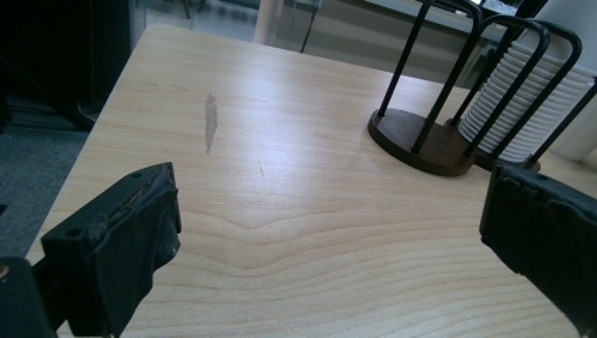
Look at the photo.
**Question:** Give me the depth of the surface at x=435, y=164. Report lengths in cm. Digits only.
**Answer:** 26.4

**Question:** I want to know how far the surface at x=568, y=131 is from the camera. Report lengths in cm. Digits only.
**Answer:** 40.9

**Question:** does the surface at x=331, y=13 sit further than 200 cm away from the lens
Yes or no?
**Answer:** no

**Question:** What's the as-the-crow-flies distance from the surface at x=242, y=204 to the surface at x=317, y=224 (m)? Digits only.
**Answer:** 0.045

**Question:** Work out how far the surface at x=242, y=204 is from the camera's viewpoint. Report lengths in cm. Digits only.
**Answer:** 17.5

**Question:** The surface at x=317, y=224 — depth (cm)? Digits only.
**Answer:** 17.9

